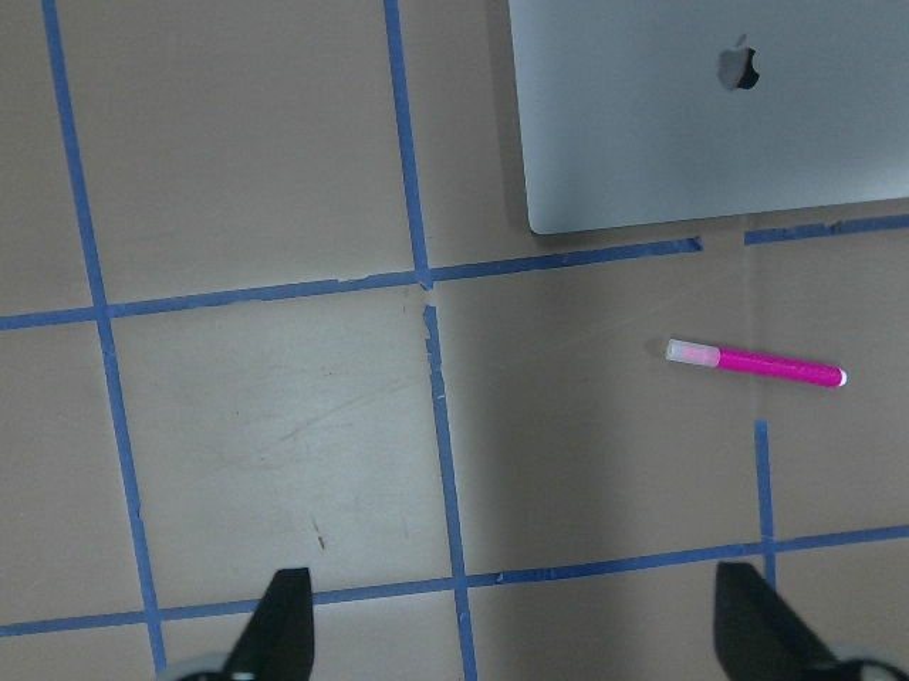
Question: How far away from the viewer does the notebook located at (710, 100) sit? Use mm. No need to be exact.
Answer: Seen from the camera, the notebook located at (710, 100) lies at a depth of 464 millimeters.

Question: What's the sideways correction so the jaws line up with the notebook located at (710, 100)? Use mm. No need to be exact.
Answer: The left-right offset of the notebook located at (710, 100) with respect to the end effector is 166 millimeters right.

Question: Left or right of the gripper: the pen located at (756, 363)?
Answer: With respect to the fingers, the pen located at (756, 363) is located on the right.

Question: What's the distance to the pen located at (756, 363) from the camera position? Use mm. No need to be exact.
Answer: In this image, the depth of the pen located at (756, 363) is roughly 484 millimeters.

